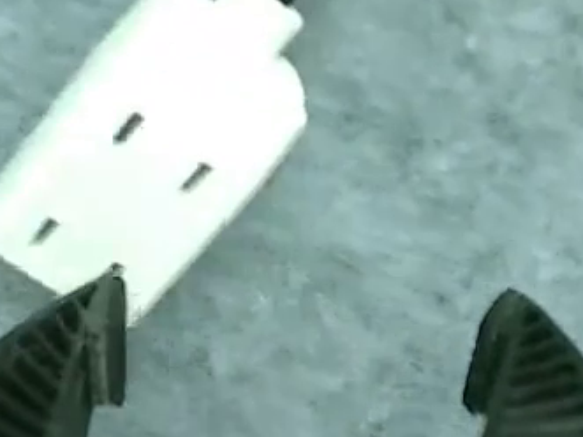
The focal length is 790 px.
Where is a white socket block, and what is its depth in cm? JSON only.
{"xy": [154, 147], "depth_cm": 11.4}
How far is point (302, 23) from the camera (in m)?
0.120
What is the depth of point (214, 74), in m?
0.111
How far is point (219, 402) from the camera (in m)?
0.155
